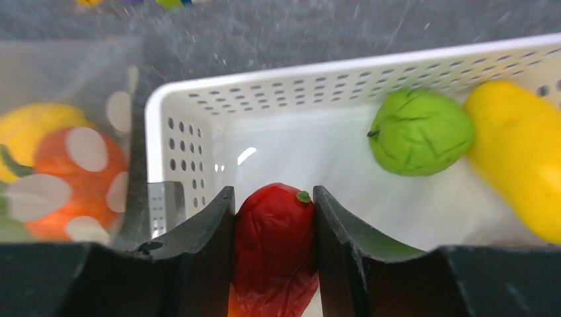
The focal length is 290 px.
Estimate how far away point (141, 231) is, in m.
0.27
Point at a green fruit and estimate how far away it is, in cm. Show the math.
Location: (421, 135)
Endpoints: (376, 116), (463, 153)
Span in pixels = sqrt((463 - 376)^2 + (153 - 116)^2) = 95 px
Physical span ≈ 6.6 cm
Distance from the camera = focal length * physical span / span in pixels = 290 * 6.6 / 95 = 20.1 cm
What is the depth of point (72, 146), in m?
0.18
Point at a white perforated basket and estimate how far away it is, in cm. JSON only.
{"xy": [248, 130], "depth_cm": 26.5}
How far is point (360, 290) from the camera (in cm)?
6.6
